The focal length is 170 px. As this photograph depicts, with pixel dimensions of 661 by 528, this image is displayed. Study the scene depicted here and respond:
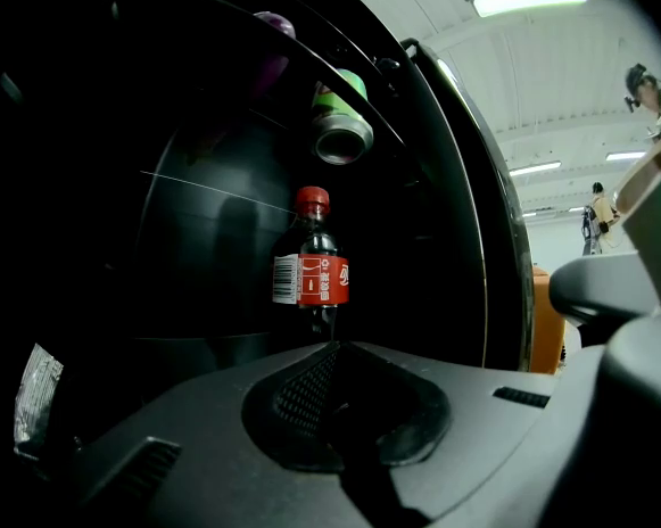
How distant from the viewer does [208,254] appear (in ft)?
0.804

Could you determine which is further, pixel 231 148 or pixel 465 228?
pixel 231 148

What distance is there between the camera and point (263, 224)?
31.4 centimetres

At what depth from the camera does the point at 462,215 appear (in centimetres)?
15.8

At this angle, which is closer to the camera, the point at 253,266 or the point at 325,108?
the point at 325,108

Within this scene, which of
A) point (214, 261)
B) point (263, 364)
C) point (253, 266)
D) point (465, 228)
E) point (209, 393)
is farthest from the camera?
point (253, 266)

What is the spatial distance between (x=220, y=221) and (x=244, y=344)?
0.707ft

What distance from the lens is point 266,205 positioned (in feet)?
1.046

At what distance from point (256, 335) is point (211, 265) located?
14.5 centimetres

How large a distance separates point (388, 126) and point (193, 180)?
29.5 centimetres

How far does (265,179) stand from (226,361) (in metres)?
0.346

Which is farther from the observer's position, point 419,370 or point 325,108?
point 325,108

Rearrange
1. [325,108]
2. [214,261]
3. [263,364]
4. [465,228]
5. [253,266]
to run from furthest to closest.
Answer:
[253,266], [214,261], [465,228], [325,108], [263,364]

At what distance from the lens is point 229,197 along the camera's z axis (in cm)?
26.8

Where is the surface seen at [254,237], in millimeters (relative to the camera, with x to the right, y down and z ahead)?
(-140, -49, 301)

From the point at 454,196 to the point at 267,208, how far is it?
12.23 inches

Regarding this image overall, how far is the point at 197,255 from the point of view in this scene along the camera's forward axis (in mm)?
233

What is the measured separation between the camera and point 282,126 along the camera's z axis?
0.333 metres

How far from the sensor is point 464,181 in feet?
0.504

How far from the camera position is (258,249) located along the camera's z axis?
0.307 meters

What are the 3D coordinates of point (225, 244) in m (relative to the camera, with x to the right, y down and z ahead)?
(-0.176, -0.032, 0.265)

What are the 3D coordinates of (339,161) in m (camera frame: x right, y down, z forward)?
(0.009, -0.109, 0.164)

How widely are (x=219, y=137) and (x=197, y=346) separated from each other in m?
0.367
